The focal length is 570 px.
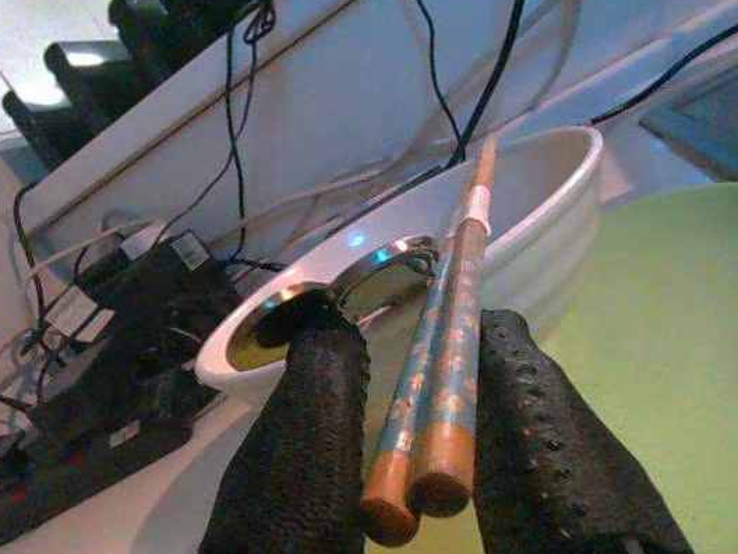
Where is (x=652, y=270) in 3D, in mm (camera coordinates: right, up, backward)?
(107, 3, -213)

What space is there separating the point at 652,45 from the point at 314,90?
0.941ft

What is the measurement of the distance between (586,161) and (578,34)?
0.371 metres

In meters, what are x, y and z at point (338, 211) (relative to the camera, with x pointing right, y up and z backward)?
(-0.032, 0.066, -0.570)

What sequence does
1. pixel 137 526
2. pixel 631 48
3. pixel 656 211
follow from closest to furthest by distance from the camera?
pixel 656 211 → pixel 137 526 → pixel 631 48

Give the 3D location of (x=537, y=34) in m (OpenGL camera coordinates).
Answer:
(0.138, 0.199, -0.467)

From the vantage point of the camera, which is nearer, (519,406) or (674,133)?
(519,406)

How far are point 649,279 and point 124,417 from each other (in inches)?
12.86

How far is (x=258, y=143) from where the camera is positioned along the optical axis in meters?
0.559

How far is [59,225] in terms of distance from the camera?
0.671m

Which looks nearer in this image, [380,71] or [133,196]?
[380,71]

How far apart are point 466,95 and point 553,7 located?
93 millimetres

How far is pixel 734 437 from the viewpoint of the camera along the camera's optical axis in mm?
132

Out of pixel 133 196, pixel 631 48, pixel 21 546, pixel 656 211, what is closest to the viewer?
pixel 656 211

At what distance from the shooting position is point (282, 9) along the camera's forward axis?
0.496m

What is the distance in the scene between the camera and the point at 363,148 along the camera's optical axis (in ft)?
1.763

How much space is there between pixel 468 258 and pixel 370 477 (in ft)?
0.185

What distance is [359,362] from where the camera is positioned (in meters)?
0.087

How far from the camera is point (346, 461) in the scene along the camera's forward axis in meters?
0.067

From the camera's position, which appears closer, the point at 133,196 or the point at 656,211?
the point at 656,211

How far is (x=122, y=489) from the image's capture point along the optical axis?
35.6 centimetres

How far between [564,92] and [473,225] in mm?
410

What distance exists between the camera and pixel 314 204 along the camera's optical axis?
573 millimetres
